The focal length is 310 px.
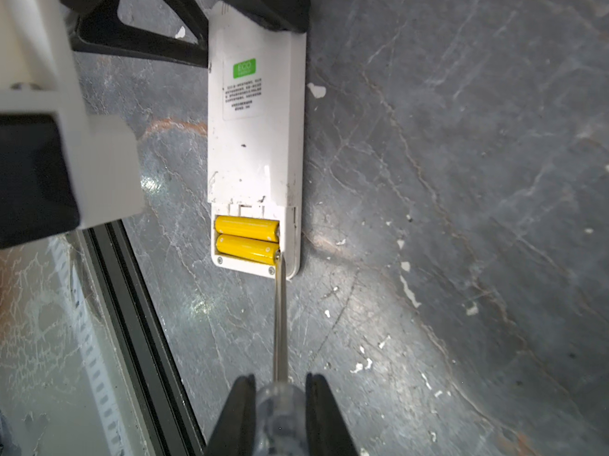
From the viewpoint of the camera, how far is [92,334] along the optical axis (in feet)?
0.894

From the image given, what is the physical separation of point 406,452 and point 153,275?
0.190 metres

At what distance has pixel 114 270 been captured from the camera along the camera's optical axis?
25.2cm

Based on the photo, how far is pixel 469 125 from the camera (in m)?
0.123

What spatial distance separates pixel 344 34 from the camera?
143mm

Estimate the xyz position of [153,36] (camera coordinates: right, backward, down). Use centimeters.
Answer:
(-7.3, -13.9, -8.6)

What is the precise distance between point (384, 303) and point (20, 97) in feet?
0.466

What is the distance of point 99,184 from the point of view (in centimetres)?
8.6

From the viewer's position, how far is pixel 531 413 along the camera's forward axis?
12.1 cm

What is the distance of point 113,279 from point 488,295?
26.5cm

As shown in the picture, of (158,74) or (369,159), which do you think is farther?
(158,74)

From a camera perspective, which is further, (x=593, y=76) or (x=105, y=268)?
(x=105, y=268)

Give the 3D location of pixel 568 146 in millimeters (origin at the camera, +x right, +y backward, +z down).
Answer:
(86, -109, -26)

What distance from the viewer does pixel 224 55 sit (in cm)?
15.6

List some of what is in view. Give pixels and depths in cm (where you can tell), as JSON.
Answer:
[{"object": "clear-handled screwdriver", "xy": [280, 322]}, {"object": "grey marbled table", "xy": [516, 178], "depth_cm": 11.7}, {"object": "white remote control", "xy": [257, 154], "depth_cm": 15.4}]

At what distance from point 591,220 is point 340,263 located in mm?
89

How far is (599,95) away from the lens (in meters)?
0.105

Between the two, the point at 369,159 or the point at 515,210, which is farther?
the point at 369,159
